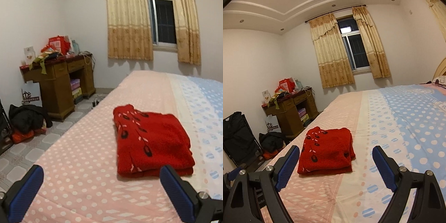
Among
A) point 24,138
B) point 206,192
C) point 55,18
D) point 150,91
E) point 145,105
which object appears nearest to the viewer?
point 206,192

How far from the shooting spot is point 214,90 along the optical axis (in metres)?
0.874

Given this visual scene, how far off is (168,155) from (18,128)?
159.1cm

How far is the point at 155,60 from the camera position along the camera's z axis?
2231 mm

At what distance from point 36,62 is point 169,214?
5.980 ft

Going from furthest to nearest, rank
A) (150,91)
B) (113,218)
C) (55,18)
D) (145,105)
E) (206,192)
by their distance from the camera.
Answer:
(55,18)
(150,91)
(145,105)
(206,192)
(113,218)

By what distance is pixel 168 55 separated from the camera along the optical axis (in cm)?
211.6

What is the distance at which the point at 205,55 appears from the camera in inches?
73.57

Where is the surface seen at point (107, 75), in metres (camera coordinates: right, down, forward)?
(-0.076, -0.688, 2.599)

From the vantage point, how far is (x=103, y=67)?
2.549 m

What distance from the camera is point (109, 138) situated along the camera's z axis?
0.409m

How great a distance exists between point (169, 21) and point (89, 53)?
1.593m

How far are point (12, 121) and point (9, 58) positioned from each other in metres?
0.849

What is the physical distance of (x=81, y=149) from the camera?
0.361 metres

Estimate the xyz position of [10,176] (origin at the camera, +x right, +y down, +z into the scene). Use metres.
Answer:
(-0.948, 0.589, 0.951)

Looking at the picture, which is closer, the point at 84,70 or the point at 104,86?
the point at 84,70

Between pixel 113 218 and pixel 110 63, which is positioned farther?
pixel 110 63

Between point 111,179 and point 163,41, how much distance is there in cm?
247.3

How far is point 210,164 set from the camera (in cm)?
29.2

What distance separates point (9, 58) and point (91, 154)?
73.34 inches

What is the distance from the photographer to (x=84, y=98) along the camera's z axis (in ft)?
8.198

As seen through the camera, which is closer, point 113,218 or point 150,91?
point 113,218

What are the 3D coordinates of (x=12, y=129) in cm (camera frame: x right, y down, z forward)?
(-115.3, 18.5, 131.5)
